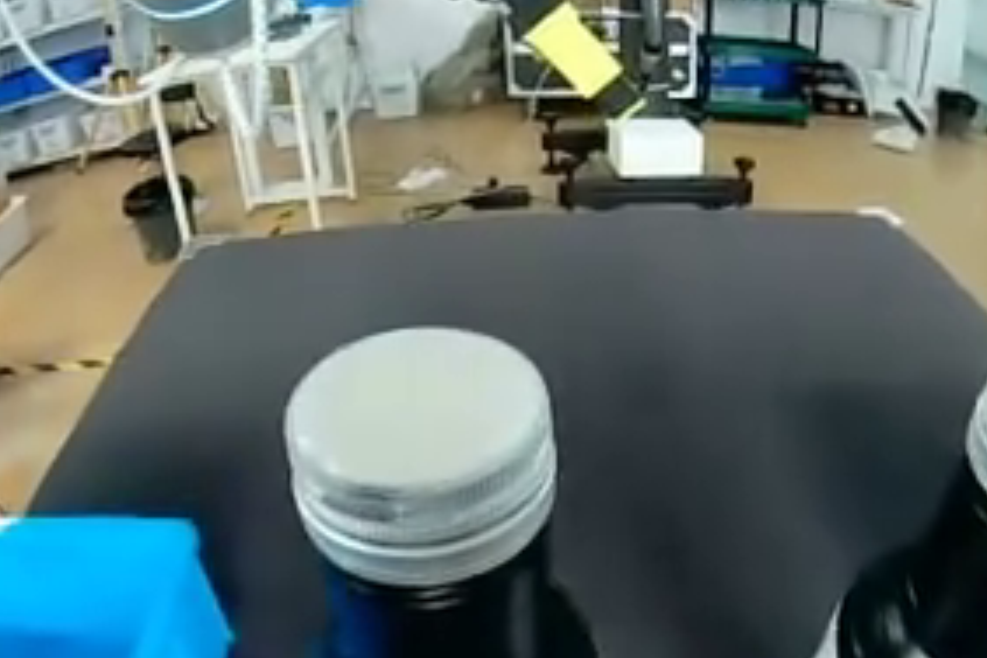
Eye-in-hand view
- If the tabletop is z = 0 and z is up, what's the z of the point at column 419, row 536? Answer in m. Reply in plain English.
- Measured up from the tabletop, the point at column 419, row 536 is at 0.186 meters.
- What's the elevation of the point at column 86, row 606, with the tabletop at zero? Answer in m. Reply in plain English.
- Measured up from the tabletop, the point at column 86, row 606 is at 0.032 meters.
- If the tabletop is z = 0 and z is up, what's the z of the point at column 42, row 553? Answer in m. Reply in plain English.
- Measured up from the tabletop, the point at column 42, row 553 is at 0.062 meters.
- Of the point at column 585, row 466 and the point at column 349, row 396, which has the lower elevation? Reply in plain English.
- Of the point at column 585, row 466 and the point at column 349, row 396, the point at column 585, row 466 is lower.
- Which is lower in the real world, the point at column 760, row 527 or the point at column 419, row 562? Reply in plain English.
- Of the point at column 760, row 527 and the point at column 419, row 562, the point at column 760, row 527 is lower.
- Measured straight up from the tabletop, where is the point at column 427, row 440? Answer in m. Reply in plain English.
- Relative to the tabletop, the height of the point at column 427, row 440 is 0.195 meters.
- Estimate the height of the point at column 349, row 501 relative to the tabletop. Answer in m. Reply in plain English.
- Measured up from the tabletop, the point at column 349, row 501 is at 0.190 meters.
